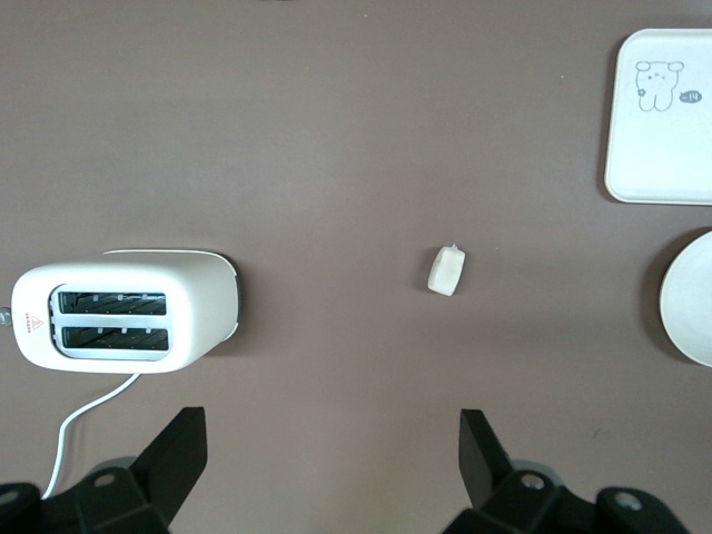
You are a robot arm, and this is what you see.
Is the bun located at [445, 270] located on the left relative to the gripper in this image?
no
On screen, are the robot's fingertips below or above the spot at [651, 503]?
above
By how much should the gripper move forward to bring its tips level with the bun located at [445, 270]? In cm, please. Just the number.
42.6
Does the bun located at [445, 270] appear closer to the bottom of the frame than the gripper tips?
no
